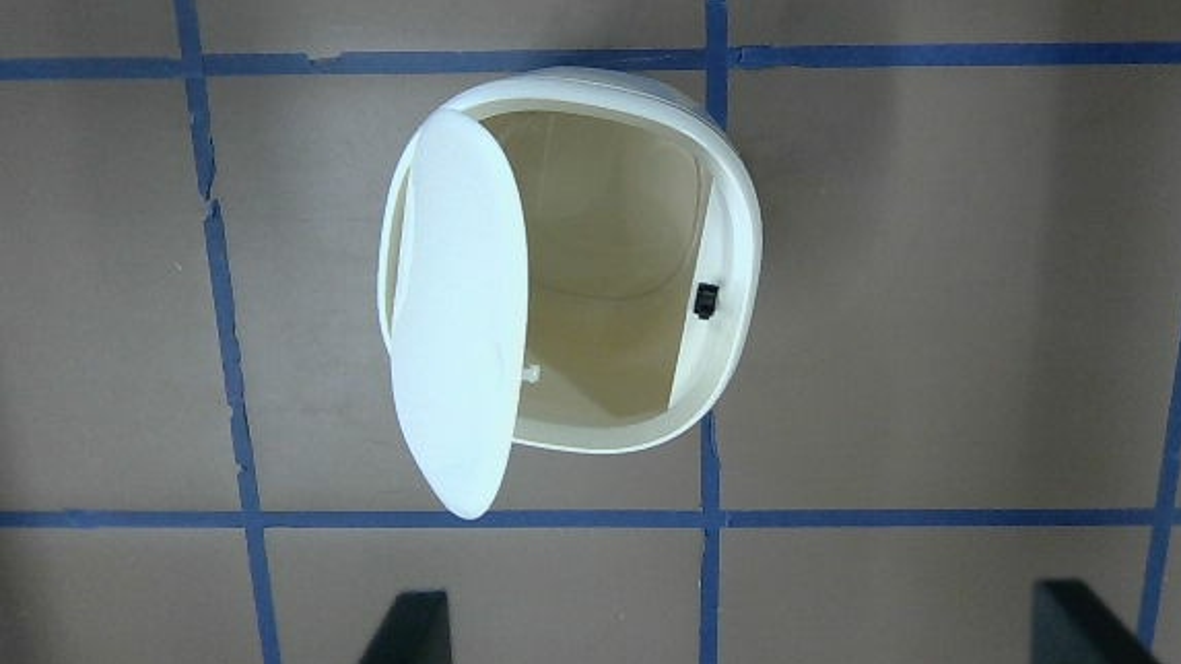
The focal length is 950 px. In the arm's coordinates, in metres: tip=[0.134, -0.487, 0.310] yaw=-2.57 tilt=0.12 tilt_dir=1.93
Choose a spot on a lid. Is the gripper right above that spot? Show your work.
Lid: at (460, 322)
Where the gripper would land: (712, 320)
Error right in the picture ≈ -0.075 m
Error up in the picture ≈ 0.017 m
Picture right, in the arm's axes = (cos(yaw), sin(yaw)) = (cos(-2.57), sin(-2.57)) = (-0.841, -0.541)
Picture up, in the arm's axes = (-sin(yaw), cos(yaw)) = (0.541, -0.841)
Move = error right × picture right + error up × picture up = -0.075 × (-0.841, -0.541) + 0.017 × (0.541, -0.841) = (0.072, 0.026) m
New position = tip + move = (0.134, -0.487) + (0.072, 0.026) = (0.206, -0.461) m
Distance to move = √(0.072² + 0.026²) = 0.077 m
Lined up (within 0.02 m)? 0.077 ≥ 0.02, so no
